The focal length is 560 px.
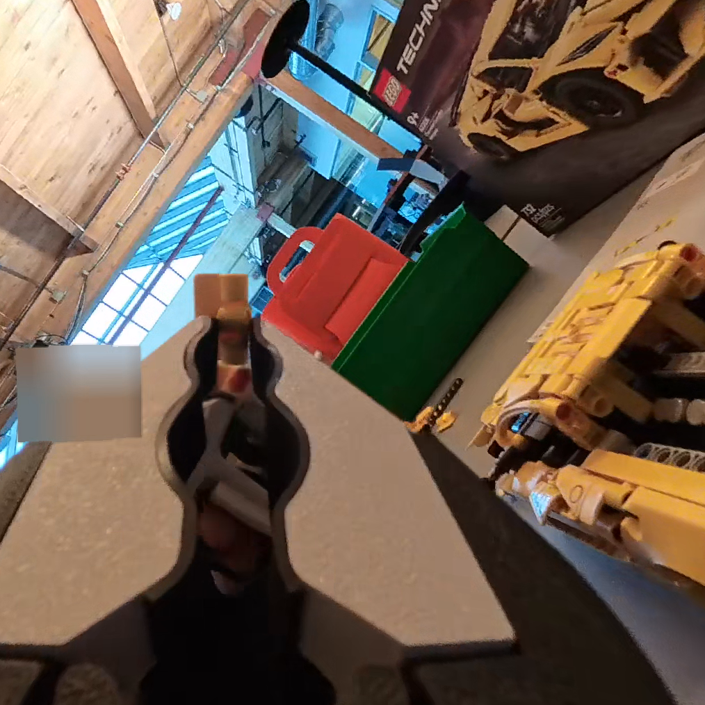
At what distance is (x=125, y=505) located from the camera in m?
0.075

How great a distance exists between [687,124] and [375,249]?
796 millimetres

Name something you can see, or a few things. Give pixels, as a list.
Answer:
- partly built yellow car (700, 437)

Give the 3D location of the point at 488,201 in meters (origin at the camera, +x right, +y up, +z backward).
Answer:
(0.268, 0.315, -1.305)

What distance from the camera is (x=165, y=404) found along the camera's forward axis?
97mm

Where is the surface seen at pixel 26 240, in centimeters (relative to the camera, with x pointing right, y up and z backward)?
(-286.8, 97.4, -447.9)

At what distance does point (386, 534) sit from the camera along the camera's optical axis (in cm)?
7.8

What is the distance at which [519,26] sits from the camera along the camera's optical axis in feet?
1.661

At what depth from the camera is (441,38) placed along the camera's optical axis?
1.824 ft

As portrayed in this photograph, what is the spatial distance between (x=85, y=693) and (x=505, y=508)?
0.061 metres

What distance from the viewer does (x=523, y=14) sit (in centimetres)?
49.8

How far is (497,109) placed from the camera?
1.915 feet

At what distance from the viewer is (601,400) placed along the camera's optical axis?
20.5cm
